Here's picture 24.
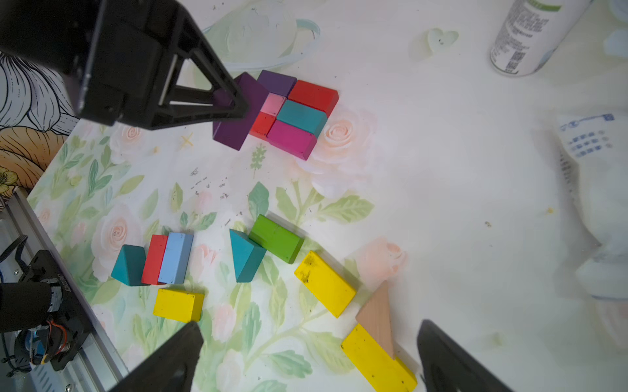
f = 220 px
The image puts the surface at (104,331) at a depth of 12.1 inches.
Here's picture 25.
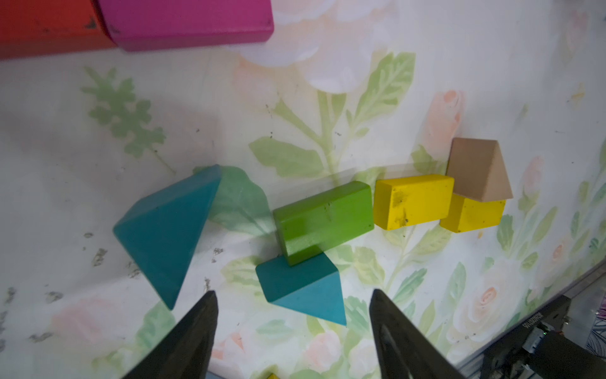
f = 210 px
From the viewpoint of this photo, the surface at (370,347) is 7.4 inches away.
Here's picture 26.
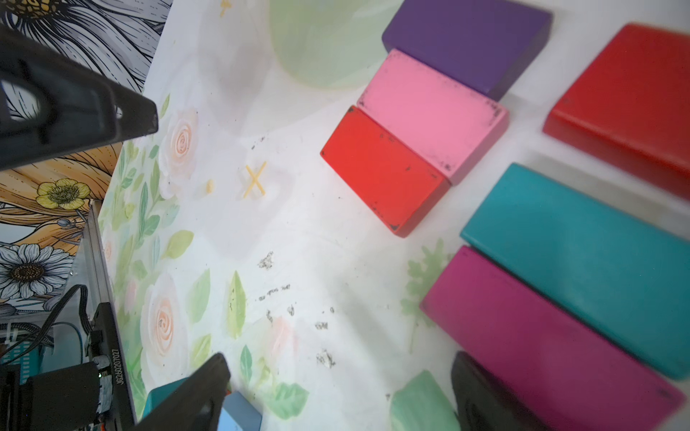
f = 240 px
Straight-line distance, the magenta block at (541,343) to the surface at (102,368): 16.5 inches.
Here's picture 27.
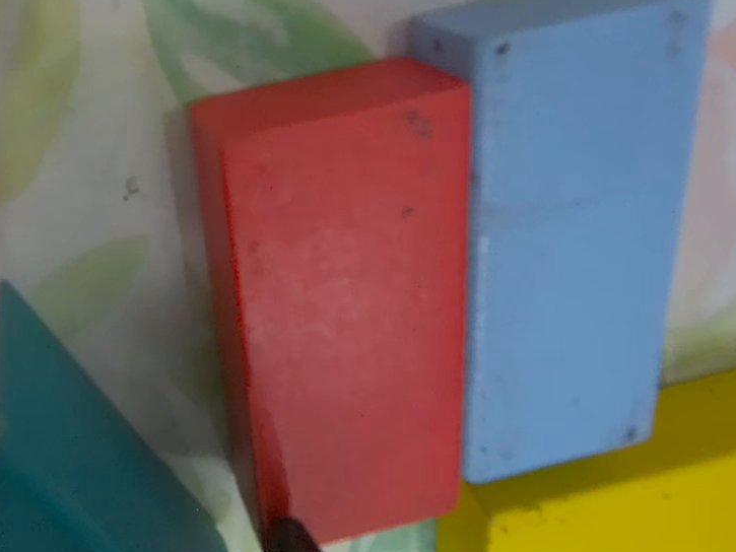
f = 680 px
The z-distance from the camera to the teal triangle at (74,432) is 3.3 inches.
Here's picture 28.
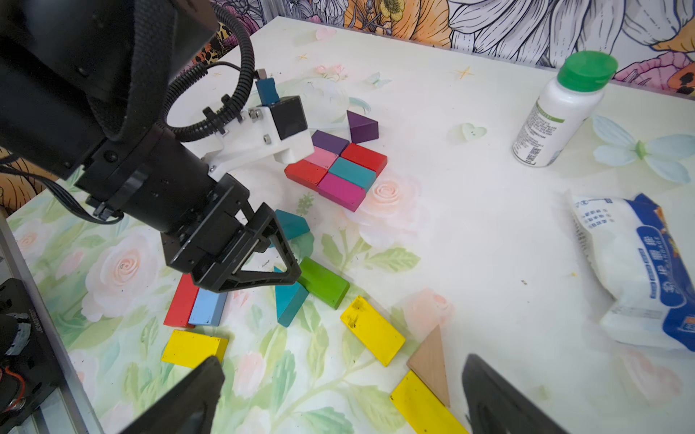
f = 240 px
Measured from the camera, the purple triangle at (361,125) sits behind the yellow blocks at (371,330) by 4.7 inches.
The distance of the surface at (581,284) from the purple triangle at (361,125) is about 11.8 inches.
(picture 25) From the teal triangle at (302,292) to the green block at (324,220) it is 1.5 inches.
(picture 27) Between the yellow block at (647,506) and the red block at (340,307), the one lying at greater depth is the yellow block.
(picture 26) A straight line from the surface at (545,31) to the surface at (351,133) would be 3.0 inches long.
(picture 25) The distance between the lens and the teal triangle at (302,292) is 4.4 inches.
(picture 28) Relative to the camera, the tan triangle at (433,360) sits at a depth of 7.9 inches.
